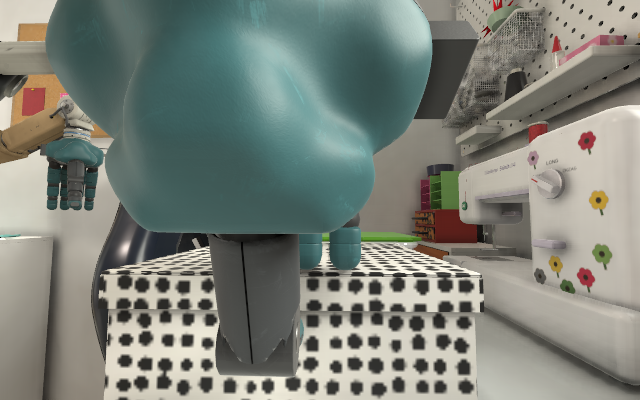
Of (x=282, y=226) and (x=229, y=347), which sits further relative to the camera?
(x=229, y=347)

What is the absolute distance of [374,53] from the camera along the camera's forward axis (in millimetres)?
77

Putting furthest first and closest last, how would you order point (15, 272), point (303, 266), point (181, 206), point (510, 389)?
point (15, 272)
point (510, 389)
point (303, 266)
point (181, 206)

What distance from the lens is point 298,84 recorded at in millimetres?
71

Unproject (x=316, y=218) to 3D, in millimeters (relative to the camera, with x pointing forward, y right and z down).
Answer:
(81, -1, 5)

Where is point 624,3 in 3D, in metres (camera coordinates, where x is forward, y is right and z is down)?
(0.448, 0.491, -0.317)

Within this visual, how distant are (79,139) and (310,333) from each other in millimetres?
936

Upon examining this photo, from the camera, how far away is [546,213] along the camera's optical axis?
0.361 m

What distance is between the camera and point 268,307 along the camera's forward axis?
0.104 m

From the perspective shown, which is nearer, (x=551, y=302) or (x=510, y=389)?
(x=510, y=389)

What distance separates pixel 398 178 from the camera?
3.423ft

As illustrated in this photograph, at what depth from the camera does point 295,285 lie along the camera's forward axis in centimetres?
11.2

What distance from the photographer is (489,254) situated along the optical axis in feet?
2.249

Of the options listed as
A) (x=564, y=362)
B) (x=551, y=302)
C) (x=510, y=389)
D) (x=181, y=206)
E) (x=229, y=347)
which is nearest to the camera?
(x=181, y=206)

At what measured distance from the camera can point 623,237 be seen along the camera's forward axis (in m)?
0.272

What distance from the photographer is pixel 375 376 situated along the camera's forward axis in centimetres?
20.8

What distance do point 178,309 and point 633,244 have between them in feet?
1.368

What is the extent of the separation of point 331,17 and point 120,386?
281 mm

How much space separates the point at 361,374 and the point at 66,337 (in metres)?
1.322

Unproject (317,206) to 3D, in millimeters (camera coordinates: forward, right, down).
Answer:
(78, -1, 2)

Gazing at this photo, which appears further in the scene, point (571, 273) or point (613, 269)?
point (571, 273)

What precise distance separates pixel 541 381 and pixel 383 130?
33.7 cm

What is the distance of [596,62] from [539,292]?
0.372m
